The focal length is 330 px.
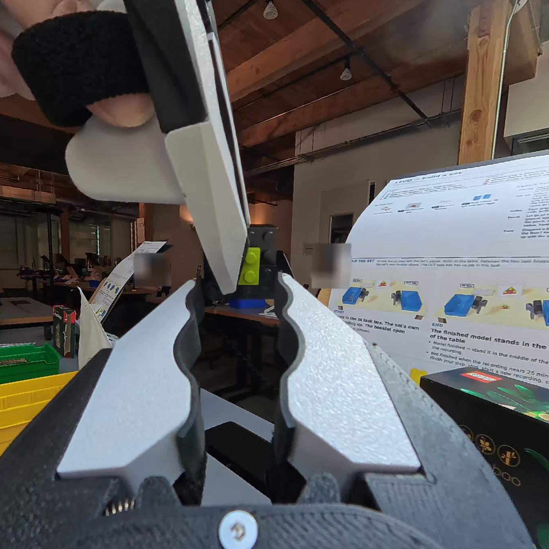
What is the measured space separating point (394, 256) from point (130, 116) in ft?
1.320

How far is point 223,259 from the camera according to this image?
124 millimetres

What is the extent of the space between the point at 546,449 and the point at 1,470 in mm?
250

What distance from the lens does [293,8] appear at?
3.270 metres

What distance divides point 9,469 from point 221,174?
0.095 m

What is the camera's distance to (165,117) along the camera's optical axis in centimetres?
9.7

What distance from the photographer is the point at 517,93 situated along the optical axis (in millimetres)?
3493

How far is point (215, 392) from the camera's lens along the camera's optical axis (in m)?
2.727

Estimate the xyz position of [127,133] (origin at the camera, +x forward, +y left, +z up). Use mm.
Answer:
(111, 51, 47)

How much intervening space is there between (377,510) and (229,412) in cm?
75.8

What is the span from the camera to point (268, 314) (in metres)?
2.339

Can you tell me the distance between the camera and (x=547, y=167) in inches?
17.19

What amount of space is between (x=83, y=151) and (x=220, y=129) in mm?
49

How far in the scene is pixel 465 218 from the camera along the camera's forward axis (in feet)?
1.396

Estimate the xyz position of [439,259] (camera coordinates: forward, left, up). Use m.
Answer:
(0.414, -0.193, 0.014)

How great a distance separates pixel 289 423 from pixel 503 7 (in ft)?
10.633

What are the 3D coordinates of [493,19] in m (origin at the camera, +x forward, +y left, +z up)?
(2.454, -1.391, 1.629)

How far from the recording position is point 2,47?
0.113 metres
